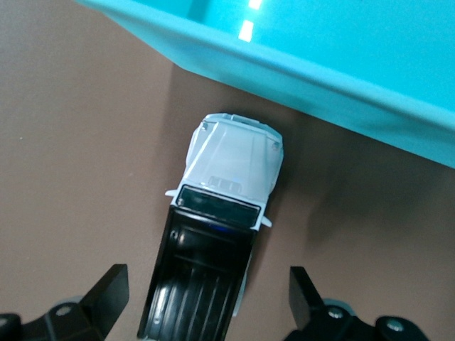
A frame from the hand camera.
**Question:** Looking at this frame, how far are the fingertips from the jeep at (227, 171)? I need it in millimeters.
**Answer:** My estimate: 64 mm.

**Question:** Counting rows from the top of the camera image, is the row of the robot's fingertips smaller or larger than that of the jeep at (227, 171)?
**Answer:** The row number is larger for the robot's fingertips.

